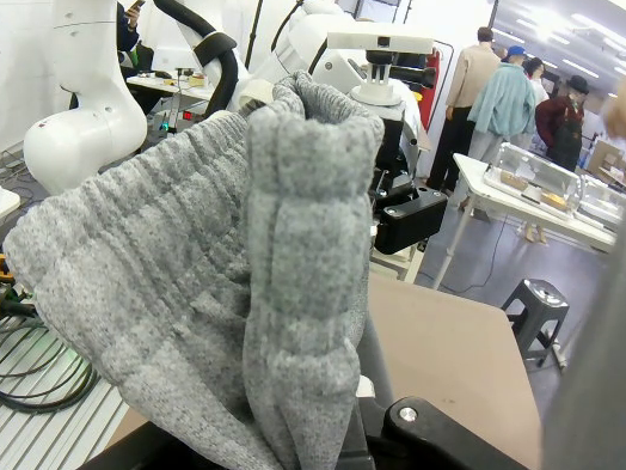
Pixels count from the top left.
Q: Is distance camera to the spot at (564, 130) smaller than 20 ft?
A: yes
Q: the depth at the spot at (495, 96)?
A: approximately 11.1 ft
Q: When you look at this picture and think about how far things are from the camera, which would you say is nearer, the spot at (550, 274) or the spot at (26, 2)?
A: the spot at (26, 2)
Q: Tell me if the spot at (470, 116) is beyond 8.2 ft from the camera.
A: yes
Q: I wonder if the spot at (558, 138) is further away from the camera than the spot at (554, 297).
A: yes
